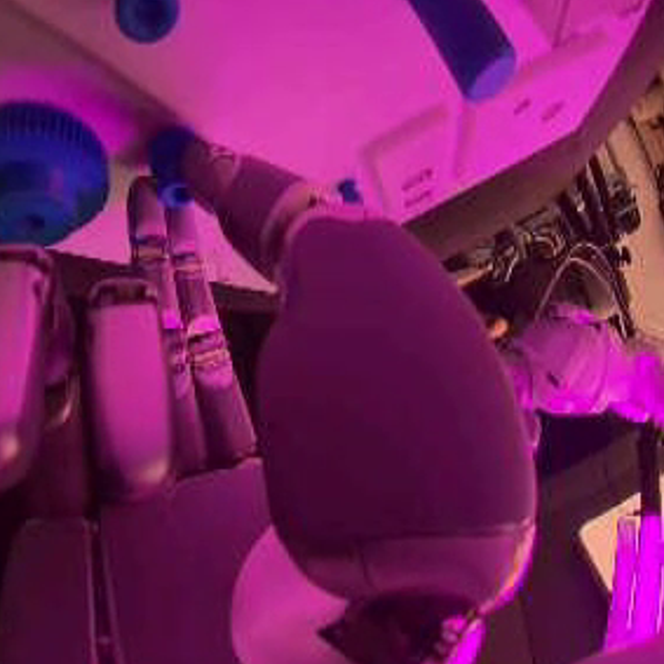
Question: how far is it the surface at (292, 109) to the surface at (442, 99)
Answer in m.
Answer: 0.089 meters

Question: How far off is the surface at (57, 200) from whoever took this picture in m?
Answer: 0.075 meters

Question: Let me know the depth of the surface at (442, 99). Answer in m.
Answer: 0.149 meters

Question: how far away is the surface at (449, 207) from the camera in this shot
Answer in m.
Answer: 0.343 meters

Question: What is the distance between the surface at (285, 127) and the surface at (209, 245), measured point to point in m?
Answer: 0.099 meters

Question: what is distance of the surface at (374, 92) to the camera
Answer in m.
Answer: 0.123 meters

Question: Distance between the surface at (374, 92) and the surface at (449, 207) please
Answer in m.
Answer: 0.250 meters

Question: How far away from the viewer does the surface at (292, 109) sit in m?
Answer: 0.113 meters

